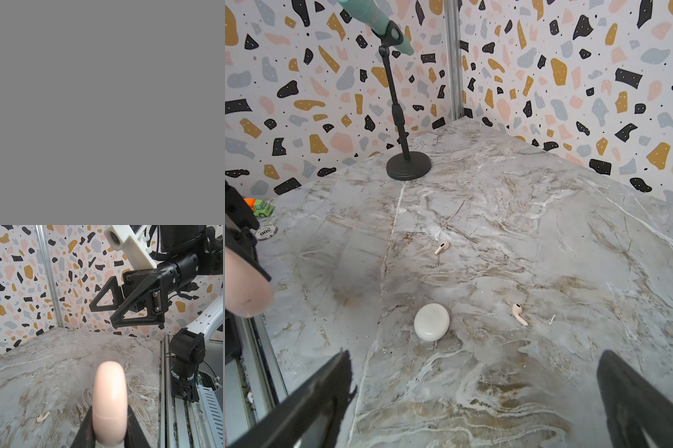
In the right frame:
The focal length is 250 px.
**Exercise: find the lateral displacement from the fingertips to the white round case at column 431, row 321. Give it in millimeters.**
Left by 58 millimeters.

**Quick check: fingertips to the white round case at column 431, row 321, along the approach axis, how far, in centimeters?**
About 19.3 centimeters.

